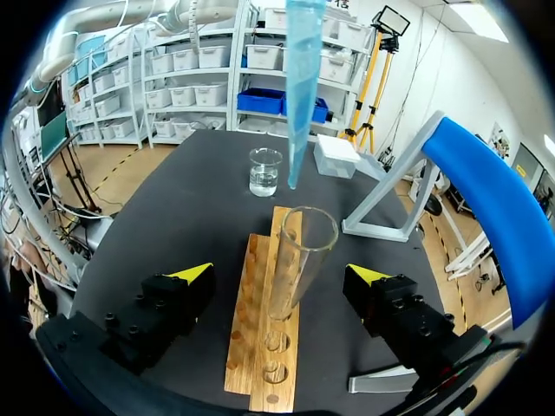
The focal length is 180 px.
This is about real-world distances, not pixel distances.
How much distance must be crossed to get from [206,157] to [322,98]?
1.93 meters

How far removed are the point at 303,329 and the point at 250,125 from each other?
6.643 ft

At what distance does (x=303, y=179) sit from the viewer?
44.6 cm

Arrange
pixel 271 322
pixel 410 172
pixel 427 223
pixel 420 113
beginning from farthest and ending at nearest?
1. pixel 410 172
2. pixel 420 113
3. pixel 427 223
4. pixel 271 322

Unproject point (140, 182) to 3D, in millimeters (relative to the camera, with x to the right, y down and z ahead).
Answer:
(-1406, -198, 1434)

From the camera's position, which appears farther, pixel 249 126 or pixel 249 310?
pixel 249 126

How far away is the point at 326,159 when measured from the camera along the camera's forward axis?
443 millimetres

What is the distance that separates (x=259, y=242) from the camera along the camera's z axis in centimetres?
28.1

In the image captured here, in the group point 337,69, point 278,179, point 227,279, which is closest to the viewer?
point 227,279

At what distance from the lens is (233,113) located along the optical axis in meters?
1.61

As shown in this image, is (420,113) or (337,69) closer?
(337,69)

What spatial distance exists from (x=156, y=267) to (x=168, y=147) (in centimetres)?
225.1

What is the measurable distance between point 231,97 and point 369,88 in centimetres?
156.5

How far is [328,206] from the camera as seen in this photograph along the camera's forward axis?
387 millimetres

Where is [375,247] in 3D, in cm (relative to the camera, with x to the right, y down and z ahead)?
(18.6, 8.9, 31.7)

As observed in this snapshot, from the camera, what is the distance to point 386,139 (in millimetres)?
2104

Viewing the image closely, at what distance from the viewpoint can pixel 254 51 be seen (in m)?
1.15

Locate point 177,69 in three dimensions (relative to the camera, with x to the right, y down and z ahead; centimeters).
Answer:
(-110.3, -140.8, 132.4)

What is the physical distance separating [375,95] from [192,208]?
90.82 inches

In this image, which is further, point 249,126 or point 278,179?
point 249,126

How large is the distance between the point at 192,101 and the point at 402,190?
274.2cm

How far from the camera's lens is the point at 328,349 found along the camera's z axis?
178mm

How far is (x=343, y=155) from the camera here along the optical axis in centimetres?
44.0
